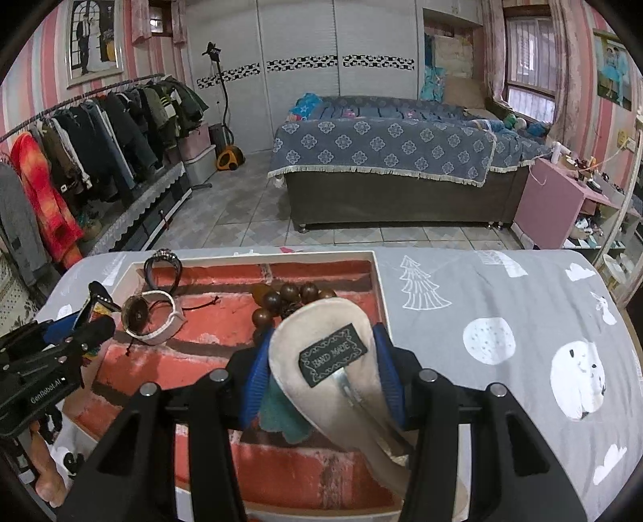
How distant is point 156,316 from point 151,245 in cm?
187.3

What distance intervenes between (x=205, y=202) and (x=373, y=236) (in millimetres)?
1602

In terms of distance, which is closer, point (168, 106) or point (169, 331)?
point (169, 331)

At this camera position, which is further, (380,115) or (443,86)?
(443,86)

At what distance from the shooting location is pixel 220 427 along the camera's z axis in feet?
0.17

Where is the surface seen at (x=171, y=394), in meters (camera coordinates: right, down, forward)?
(-0.051, 0.045, 0.065)

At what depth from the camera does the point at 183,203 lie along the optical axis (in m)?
2.18

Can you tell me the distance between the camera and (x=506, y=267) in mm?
260

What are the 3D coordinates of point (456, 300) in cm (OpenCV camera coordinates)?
(14.6, 3.9, 23.8)

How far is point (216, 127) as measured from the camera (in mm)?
2512

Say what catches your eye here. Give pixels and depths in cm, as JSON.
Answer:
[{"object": "cream felt hair clip", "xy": [322, 386], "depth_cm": 10.2}, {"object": "white-strapped watch", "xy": [149, 317], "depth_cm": 24.8}, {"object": "grey cloth", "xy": [502, 321], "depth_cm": 20.4}]

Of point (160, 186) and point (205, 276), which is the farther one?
point (160, 186)

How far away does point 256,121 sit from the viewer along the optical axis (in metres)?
2.83

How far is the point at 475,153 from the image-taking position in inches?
45.34

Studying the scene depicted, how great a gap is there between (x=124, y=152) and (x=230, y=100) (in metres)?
2.02

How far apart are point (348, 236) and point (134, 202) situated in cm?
161.3

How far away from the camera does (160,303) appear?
26.4 centimetres

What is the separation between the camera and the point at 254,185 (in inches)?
90.53
